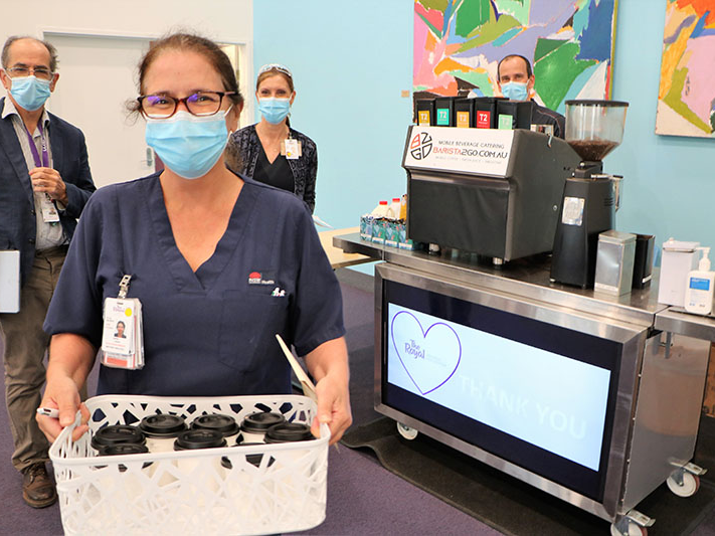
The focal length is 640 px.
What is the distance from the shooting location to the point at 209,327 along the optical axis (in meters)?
1.22

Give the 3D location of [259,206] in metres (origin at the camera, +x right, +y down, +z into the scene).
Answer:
(-0.19, -0.12, 1.28)

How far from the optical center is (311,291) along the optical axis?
50.6 inches

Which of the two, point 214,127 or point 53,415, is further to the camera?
point 214,127

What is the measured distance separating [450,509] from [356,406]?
3.08ft

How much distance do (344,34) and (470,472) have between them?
413 centimetres

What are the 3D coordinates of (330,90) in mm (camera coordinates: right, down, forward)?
(-244, -1608, 5817)

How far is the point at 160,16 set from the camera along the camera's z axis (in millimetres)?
6207

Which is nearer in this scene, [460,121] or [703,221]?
[460,121]

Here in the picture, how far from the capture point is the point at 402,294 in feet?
8.69

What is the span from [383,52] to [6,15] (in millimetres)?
3113

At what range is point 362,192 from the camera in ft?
18.4

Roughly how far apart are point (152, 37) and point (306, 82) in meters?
1.54

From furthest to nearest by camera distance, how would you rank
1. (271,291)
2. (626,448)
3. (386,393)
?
1. (386,393)
2. (626,448)
3. (271,291)

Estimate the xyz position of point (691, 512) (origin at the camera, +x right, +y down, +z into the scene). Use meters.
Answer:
(1.24, 0.91, 2.35)

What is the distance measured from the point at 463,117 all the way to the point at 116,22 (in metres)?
4.75

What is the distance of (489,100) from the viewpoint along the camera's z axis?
227 cm

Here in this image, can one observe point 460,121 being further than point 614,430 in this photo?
Yes

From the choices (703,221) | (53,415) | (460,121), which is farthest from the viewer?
(703,221)

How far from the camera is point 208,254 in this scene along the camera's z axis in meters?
1.25

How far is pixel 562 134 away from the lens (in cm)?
347

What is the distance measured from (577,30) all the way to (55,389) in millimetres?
3553

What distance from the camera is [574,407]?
2.12m
